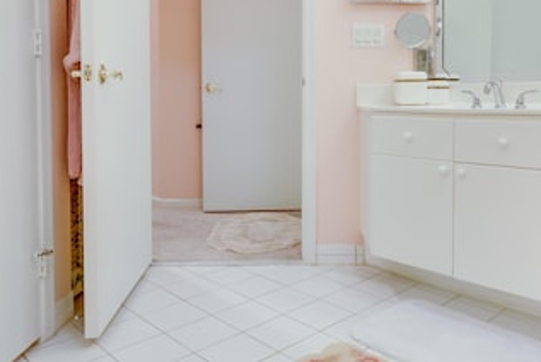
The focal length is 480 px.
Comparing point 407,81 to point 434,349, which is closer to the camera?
point 434,349

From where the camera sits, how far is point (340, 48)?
227 centimetres

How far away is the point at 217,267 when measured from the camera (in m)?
2.49

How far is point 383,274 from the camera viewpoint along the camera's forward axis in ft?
7.60

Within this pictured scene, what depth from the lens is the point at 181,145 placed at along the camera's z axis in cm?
369

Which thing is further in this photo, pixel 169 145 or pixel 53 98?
pixel 169 145

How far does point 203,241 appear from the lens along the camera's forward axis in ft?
9.47

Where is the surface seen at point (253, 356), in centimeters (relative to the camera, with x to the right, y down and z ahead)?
(-4, 55, 166)

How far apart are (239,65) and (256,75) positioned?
14 cm

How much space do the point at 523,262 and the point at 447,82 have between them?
2.81ft

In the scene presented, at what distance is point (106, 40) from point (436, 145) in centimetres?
125

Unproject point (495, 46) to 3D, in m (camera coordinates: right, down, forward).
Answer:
(1.01, -0.60, 1.98)

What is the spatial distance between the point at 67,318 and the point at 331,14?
1.71 metres

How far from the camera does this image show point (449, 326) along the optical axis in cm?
178

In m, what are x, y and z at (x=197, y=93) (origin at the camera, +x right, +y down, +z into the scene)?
(-0.54, -0.69, 3.62)

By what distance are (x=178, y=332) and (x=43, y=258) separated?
53cm

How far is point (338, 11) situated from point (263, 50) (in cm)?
123

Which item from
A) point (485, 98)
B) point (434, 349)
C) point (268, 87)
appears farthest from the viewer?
point (268, 87)

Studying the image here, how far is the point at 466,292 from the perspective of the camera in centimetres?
203

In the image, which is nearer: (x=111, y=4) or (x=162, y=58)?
(x=111, y=4)

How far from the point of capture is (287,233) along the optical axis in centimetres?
301

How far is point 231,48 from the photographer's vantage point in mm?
3397

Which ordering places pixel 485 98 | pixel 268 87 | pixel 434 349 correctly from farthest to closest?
pixel 268 87 > pixel 485 98 > pixel 434 349
